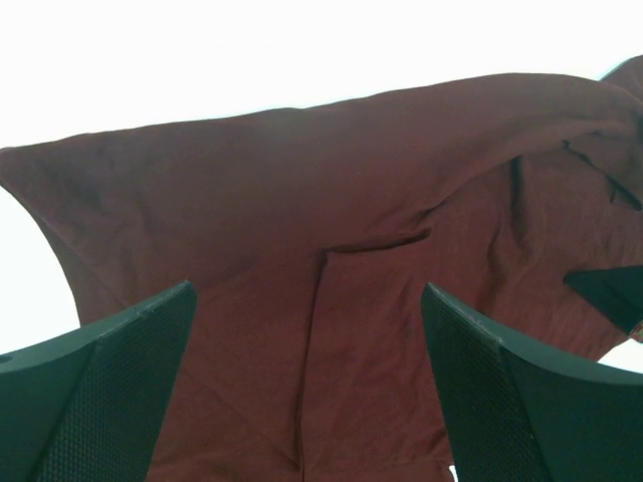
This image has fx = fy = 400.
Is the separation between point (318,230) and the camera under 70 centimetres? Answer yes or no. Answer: yes
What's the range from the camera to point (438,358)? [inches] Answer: 4.9 inches
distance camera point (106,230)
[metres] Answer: 0.247 metres
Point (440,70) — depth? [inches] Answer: 12.8 inches
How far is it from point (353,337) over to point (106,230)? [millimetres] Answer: 193 millimetres
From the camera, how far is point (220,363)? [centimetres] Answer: 27.9 centimetres
